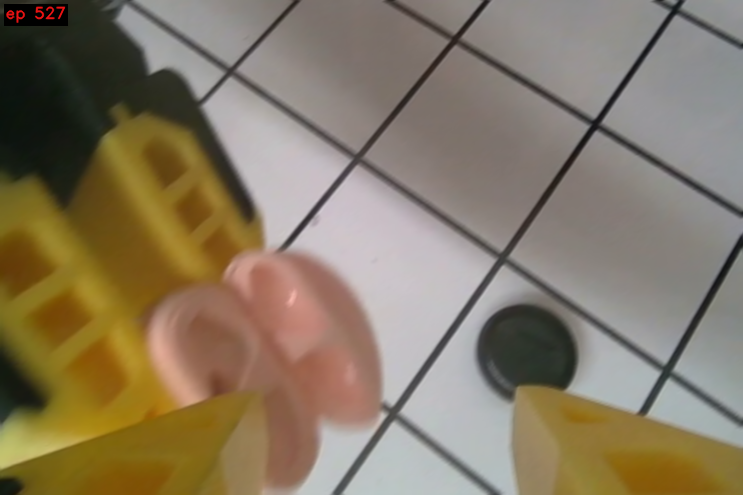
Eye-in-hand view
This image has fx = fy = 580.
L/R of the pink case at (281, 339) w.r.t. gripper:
left
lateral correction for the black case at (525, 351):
right
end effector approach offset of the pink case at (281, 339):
30 mm
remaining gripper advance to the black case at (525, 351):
151 mm
